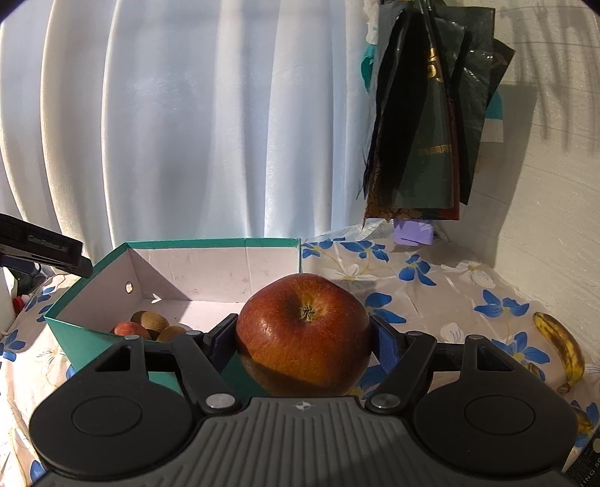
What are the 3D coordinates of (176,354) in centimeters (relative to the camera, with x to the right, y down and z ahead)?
(-3.9, 3.1, 7.5)

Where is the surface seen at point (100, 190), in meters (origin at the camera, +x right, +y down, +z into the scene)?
(-0.408, -0.124, 0.447)

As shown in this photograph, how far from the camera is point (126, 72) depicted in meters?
0.36

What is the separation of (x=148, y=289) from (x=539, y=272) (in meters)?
0.68

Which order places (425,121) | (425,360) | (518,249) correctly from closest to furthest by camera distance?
(425,360), (425,121), (518,249)

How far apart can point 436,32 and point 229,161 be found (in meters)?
0.44

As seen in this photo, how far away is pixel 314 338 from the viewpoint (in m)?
0.10

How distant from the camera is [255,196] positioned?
577 millimetres

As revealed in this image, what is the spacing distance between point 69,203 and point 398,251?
0.71 meters

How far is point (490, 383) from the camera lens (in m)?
0.05

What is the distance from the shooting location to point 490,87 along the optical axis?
0.27 m

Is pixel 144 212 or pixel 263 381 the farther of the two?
pixel 144 212

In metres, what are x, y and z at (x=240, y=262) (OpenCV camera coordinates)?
(-0.090, 0.015, 0.395)

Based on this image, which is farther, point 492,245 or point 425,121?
point 492,245

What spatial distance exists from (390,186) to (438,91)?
17.1 centimetres

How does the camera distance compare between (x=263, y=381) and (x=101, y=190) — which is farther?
(x=101, y=190)

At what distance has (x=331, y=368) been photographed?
3.91 inches

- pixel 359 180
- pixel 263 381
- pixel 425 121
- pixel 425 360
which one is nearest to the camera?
pixel 425 360

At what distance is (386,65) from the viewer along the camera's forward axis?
0.29 metres

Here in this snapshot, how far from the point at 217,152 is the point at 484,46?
1.650 ft

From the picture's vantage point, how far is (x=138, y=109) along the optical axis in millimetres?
408

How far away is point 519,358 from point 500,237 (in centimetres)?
26.7

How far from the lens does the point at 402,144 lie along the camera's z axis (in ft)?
1.20
